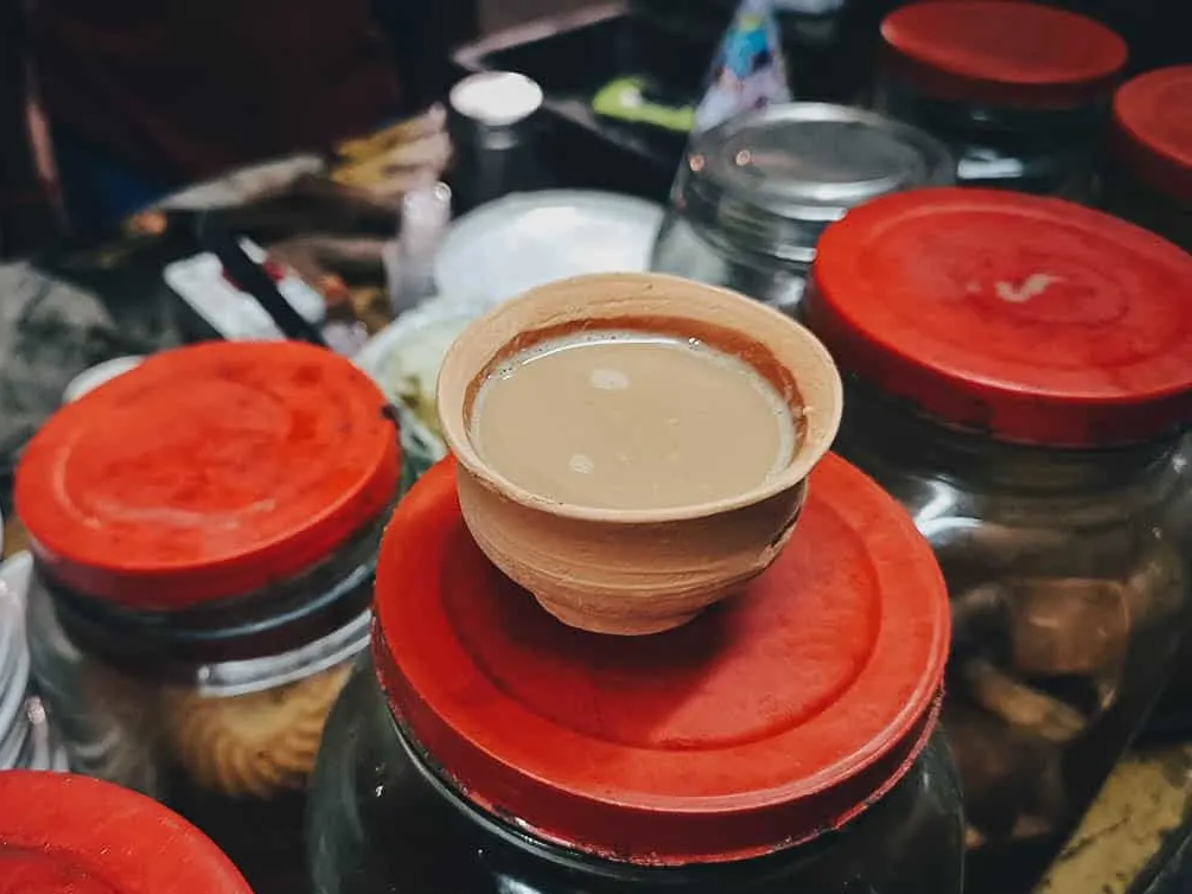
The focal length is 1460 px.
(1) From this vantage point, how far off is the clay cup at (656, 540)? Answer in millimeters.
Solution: 270
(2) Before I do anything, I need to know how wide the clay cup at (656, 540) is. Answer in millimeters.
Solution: 73
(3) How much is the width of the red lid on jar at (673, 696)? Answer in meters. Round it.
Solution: 0.11
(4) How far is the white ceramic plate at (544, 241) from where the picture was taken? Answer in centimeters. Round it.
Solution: 58
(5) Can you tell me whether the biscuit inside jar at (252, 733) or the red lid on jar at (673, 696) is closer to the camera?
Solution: red lid on jar
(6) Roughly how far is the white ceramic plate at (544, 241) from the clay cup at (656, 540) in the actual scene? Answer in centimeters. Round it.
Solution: 33
